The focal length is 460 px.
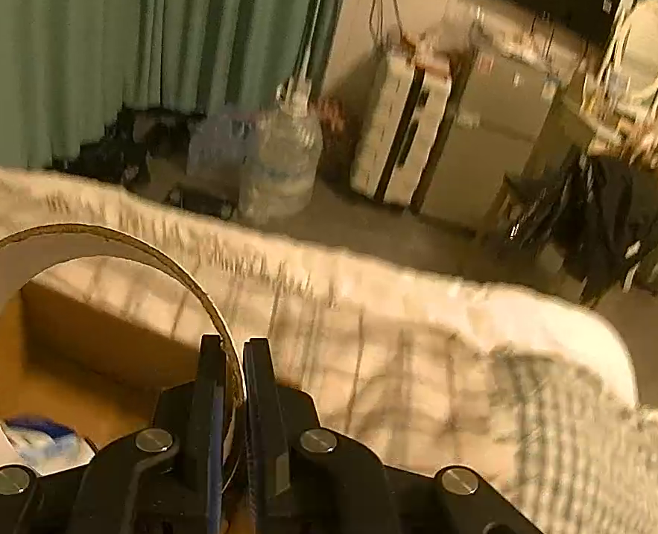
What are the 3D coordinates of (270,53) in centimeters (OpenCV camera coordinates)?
(-24.4, -98.9, 196.1)

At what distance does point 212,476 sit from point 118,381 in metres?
0.302

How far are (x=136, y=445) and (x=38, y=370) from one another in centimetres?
31.8

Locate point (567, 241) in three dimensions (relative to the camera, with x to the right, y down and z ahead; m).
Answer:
(0.701, -0.058, 1.211)

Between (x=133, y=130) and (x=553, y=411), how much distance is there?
1947mm

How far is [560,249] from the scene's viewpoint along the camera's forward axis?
4.057 feet

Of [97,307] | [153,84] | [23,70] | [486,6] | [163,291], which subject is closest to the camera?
[97,307]

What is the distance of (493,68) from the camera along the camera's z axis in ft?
5.106

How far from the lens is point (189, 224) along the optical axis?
0.610m

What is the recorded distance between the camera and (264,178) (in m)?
1.602

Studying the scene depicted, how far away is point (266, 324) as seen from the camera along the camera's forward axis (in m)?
0.446

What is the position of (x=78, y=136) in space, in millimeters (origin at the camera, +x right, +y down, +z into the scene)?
(-966, -509, 1554)

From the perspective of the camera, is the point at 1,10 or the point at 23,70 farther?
the point at 23,70

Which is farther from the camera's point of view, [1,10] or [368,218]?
[368,218]

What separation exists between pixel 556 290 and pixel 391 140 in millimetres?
827

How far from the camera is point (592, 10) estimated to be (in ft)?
5.297

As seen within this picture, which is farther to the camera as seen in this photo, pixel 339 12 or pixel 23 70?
pixel 339 12

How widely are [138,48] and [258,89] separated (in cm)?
61.1

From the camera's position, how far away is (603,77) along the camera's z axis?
1.742 meters

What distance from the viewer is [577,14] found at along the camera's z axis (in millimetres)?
1640

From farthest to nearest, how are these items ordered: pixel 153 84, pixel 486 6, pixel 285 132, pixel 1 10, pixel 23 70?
1. pixel 153 84
2. pixel 486 6
3. pixel 285 132
4. pixel 23 70
5. pixel 1 10

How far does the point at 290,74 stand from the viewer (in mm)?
2013

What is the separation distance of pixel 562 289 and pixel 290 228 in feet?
3.236
